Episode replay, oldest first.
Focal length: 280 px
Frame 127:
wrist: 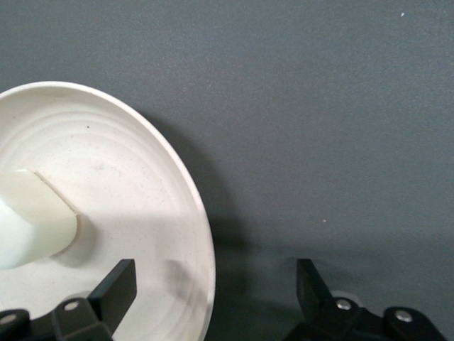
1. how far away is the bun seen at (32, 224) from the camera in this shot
Approx. 0.147 m.
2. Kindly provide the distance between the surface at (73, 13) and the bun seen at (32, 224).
Approx. 0.133 m.
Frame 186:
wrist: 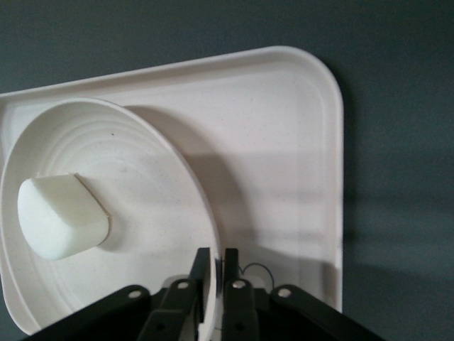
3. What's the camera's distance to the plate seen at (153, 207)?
Approx. 0.177 m.
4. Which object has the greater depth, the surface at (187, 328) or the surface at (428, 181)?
The surface at (428, 181).
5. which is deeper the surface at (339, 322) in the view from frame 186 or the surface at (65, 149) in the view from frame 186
The surface at (65, 149) in the view from frame 186.
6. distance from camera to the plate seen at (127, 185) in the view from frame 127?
Approx. 0.165 m.
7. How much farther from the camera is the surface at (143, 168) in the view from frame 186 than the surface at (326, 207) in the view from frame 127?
0.028 m.
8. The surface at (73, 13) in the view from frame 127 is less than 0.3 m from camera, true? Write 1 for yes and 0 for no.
1
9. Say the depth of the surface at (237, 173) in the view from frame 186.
Approx. 0.162 m.
